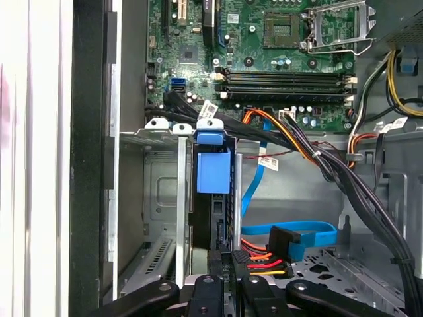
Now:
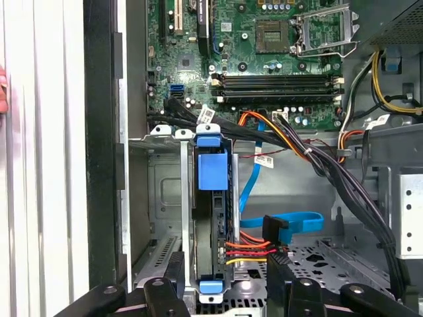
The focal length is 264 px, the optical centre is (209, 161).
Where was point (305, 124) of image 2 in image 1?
[313, 125]
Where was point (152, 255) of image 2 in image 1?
[144, 260]
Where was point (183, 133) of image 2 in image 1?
[182, 128]
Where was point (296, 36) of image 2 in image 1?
[307, 31]
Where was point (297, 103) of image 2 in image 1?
[305, 102]
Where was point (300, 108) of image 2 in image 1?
[308, 108]
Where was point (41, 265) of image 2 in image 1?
[27, 264]
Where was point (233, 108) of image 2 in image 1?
[237, 105]
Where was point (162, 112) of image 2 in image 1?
[161, 107]
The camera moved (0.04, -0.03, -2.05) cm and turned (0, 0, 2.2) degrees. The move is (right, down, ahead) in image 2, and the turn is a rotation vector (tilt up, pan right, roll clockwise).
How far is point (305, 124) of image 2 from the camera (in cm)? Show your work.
In image 1: (313, 125)
Lens distortion: small
Without the rotation = (313, 125) rotated by (0, 0, -2.2) degrees = (312, 121)
Disparity in x = 312 - 305 = 7 px, too small to triangulate
Depth: about 32.3 cm
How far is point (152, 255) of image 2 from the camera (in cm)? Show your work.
In image 1: (144, 260)
Lens distortion: small
Without the rotation = (144, 260) rotated by (0, 0, -2.2) degrees = (148, 262)
Disparity in y = 262 - 255 = 7 px, too small to triangulate
Depth: about 26.3 cm
